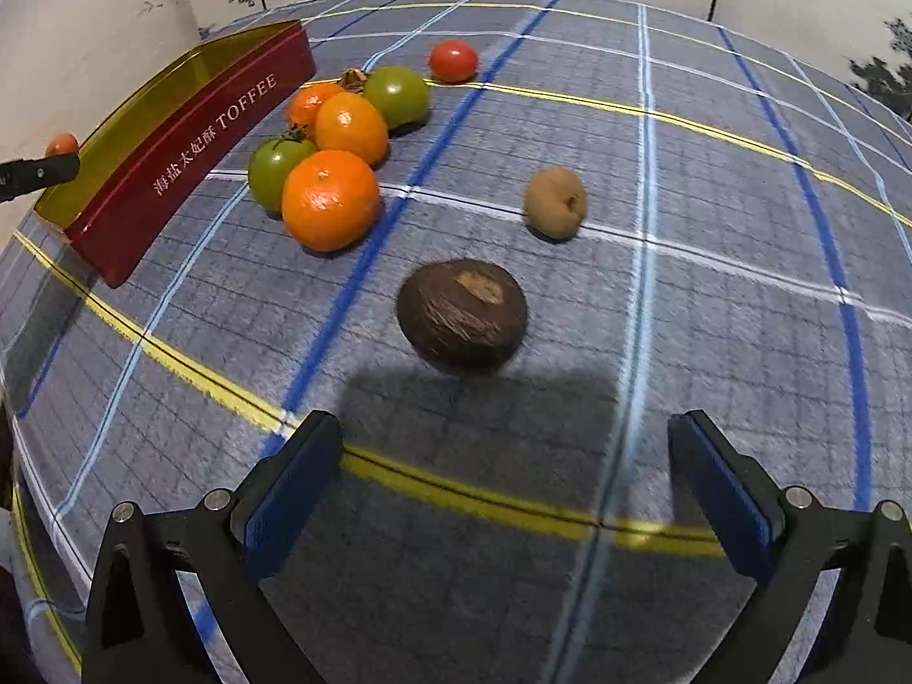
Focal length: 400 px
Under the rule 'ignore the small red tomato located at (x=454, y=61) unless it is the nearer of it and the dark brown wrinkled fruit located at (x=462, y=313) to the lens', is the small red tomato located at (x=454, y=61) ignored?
yes
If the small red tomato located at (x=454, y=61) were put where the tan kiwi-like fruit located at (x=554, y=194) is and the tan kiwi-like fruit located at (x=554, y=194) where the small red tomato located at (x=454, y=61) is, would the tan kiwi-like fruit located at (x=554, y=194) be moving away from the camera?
yes
